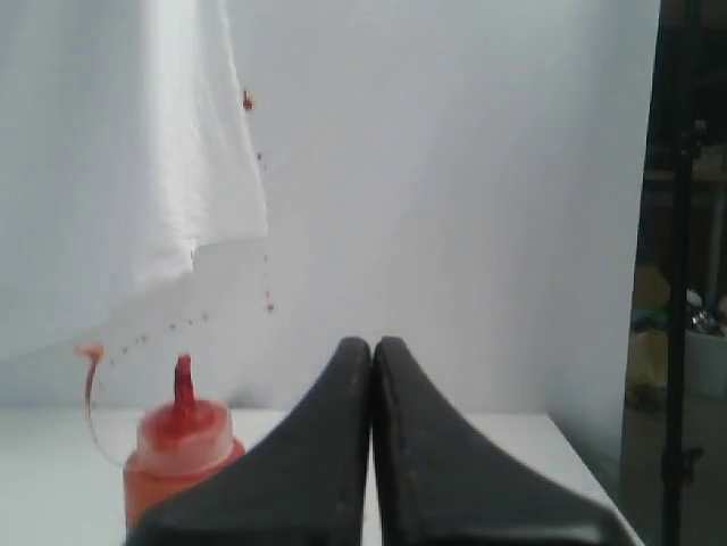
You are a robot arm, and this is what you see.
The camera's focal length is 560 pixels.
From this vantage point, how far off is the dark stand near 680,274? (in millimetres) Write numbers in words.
Seven hundred nine millimetres.

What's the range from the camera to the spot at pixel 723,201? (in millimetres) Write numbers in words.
Three thousand one hundred eighty-three millimetres.

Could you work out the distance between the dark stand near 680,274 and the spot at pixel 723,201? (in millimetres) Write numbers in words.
Two thousand nine hundred seventy-eight millimetres.

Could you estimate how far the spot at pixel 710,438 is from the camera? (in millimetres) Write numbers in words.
Two thousand two hundred sixty millimetres.

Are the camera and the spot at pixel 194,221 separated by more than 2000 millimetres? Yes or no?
No.

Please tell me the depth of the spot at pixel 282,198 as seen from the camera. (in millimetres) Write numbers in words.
Six hundred eighty-two millimetres.

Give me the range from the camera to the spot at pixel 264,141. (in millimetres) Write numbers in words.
Six hundred sixty-five millimetres.

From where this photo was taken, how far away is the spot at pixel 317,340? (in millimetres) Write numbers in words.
Seven hundred thirty millimetres.

